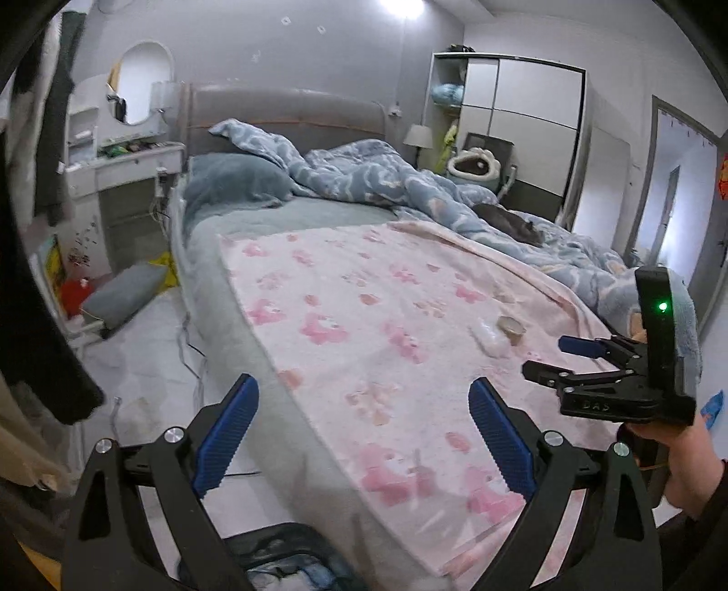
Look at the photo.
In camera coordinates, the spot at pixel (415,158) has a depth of 234 cm.
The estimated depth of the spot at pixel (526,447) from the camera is 7 cm.
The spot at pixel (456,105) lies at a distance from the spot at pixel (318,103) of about 142 cm.
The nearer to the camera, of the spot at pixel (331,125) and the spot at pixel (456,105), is the spot at pixel (331,125).
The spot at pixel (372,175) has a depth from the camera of 93 cm.
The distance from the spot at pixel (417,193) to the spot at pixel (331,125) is 126 cm.
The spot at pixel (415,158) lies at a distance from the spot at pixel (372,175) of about 173 cm.
